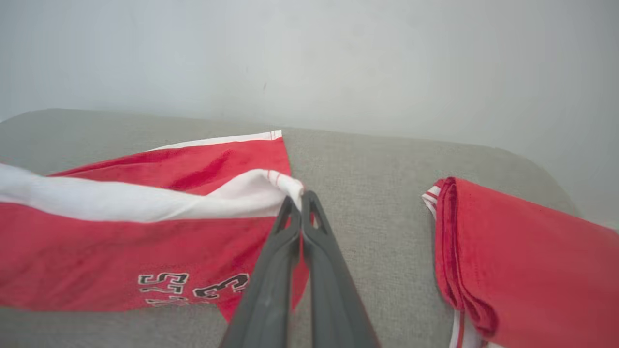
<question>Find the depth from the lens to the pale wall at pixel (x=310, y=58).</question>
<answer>approx. 17.0 inches</answer>
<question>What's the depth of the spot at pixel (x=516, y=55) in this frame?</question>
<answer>approx. 14.0 inches</answer>
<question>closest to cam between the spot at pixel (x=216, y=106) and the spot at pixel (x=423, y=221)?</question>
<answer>the spot at pixel (x=423, y=221)</answer>
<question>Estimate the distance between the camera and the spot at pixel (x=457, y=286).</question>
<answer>approx. 7.0 inches</answer>
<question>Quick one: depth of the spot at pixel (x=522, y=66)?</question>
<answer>approx. 14.3 inches</answer>
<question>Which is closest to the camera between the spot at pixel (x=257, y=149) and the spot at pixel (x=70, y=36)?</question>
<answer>the spot at pixel (x=257, y=149)</answer>
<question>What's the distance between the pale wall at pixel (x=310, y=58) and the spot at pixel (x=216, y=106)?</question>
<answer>approx. 10.0 inches</answer>
